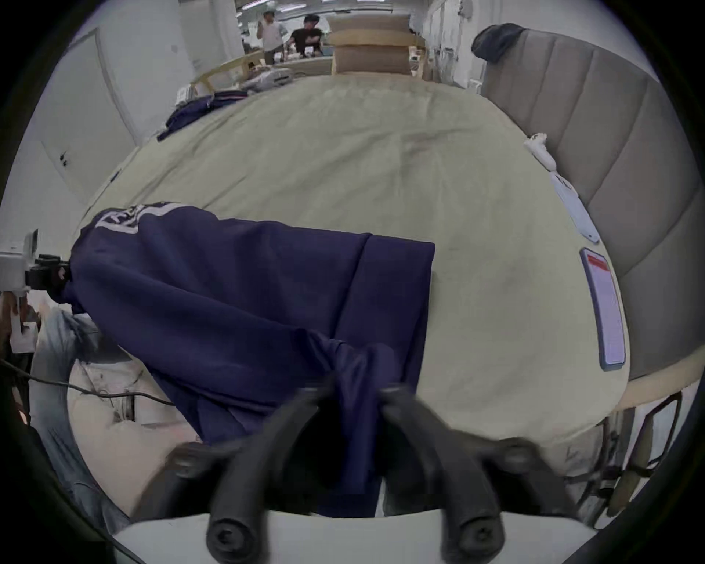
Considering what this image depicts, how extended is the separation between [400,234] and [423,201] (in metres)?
0.05

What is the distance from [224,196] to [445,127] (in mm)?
390

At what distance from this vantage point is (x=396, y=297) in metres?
0.14

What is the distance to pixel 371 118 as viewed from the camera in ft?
1.00

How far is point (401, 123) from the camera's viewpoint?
0.29m

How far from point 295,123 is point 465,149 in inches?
11.87

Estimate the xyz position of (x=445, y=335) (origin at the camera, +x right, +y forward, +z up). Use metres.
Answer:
(0.068, 0.141, -0.039)

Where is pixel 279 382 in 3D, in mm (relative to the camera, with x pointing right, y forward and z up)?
(-48, 121, -65)

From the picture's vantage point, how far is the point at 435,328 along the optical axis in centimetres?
14.4

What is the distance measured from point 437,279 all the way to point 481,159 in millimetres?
243

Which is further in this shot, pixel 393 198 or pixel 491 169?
pixel 491 169

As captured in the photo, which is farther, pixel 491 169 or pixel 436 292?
pixel 491 169

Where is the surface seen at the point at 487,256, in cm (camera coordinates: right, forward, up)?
(12.6, 16.9, 2.5)

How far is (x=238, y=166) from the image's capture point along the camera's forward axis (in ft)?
0.82

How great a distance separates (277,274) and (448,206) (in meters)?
0.18

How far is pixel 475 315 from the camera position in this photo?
14.6 centimetres

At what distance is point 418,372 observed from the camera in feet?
0.43

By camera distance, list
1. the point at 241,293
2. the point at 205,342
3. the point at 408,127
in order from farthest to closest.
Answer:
the point at 408,127 → the point at 241,293 → the point at 205,342

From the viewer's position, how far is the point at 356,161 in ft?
0.77

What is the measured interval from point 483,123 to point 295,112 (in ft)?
1.41

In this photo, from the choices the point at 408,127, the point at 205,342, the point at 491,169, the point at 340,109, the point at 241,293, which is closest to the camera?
the point at 205,342

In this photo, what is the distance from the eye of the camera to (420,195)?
0.20m

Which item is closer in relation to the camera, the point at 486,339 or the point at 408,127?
the point at 486,339
